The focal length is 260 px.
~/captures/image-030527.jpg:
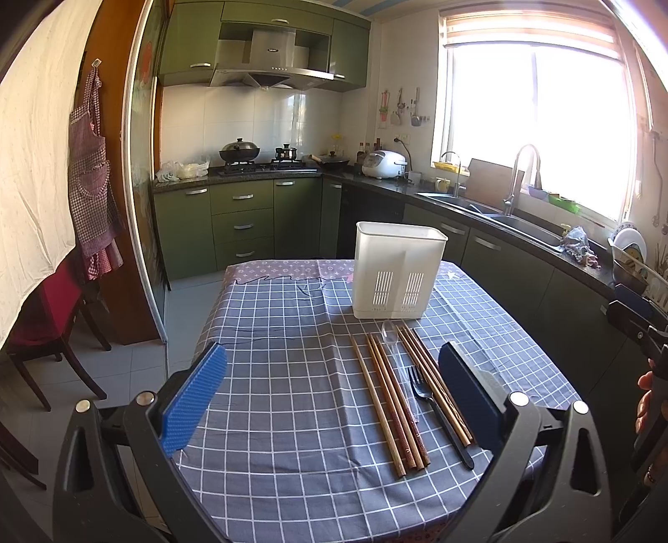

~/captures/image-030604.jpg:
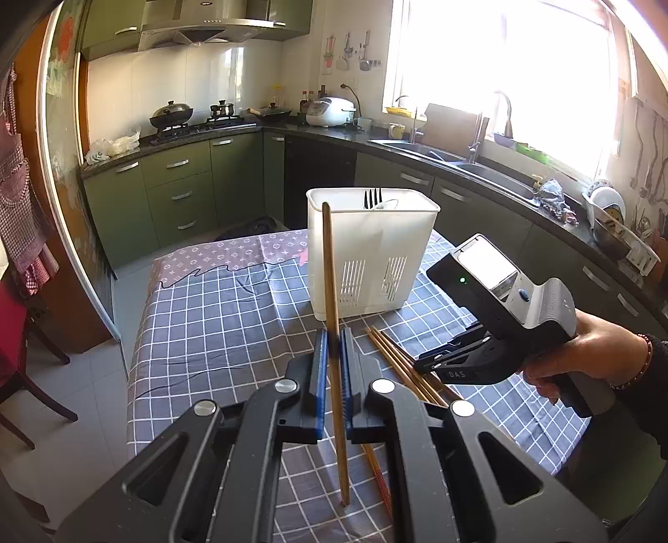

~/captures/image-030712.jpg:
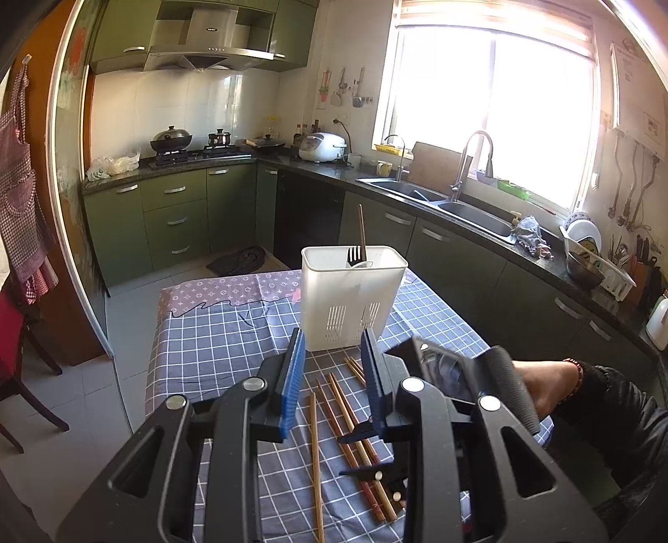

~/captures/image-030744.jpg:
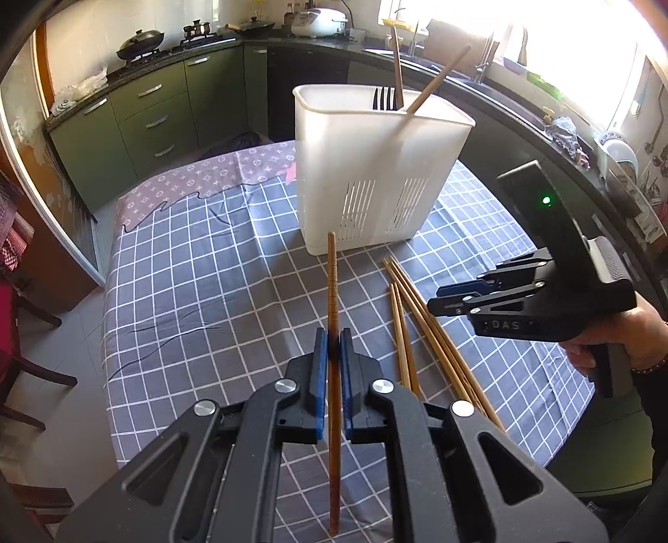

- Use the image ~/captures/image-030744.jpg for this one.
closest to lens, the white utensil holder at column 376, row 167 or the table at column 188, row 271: The white utensil holder.
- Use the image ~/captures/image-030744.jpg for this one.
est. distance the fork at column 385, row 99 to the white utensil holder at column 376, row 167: 7.3 centimeters.
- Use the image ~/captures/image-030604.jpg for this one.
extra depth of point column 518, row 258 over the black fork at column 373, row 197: 41.5 centimeters.
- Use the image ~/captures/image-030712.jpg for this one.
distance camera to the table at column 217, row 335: 39.7 centimeters.
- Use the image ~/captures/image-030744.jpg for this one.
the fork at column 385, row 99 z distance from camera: 18.5 centimeters.
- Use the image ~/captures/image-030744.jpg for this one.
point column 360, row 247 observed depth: 27.4 centimeters.
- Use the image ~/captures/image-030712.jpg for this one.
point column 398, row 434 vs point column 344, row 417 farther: Point column 344, row 417.
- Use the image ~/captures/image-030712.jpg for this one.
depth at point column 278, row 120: 206.6 centimeters.
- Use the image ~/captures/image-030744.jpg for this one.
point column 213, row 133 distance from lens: 144.2 centimeters.
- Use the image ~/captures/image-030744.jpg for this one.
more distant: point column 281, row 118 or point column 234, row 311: Point column 281, row 118.
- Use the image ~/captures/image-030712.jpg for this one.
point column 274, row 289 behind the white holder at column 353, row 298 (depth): 17.3 centimeters.
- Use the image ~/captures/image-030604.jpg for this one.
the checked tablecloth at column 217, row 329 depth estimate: 30.4 centimeters.
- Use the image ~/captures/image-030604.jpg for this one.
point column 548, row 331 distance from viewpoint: 12.1 centimeters.
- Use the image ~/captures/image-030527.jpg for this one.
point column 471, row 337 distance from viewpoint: 39.8 centimeters.
